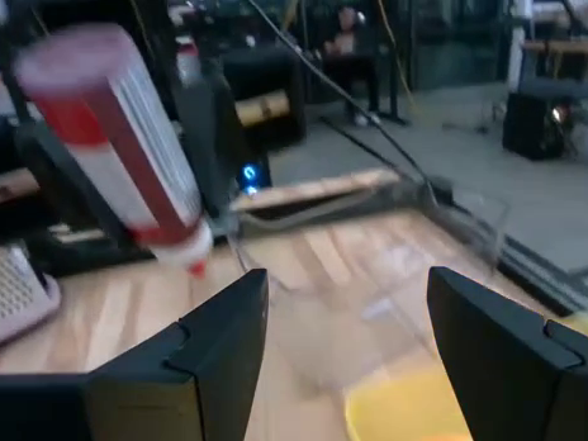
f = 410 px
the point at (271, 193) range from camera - 75.5 centimetres
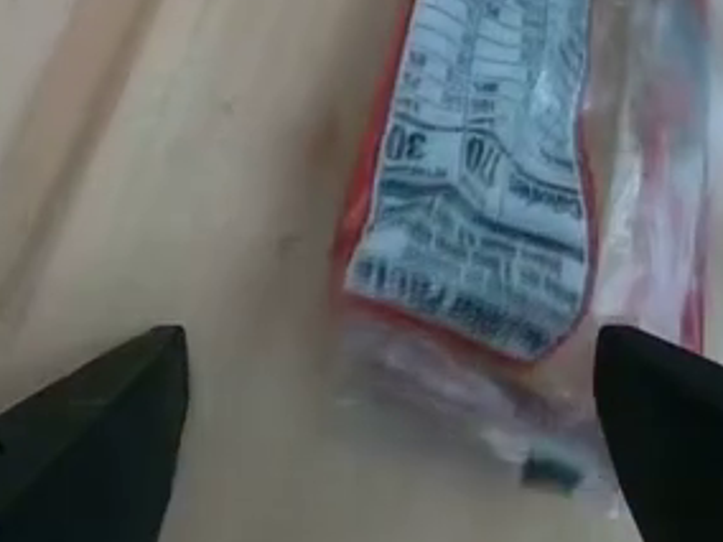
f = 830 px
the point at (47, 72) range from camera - 9.2 centimetres
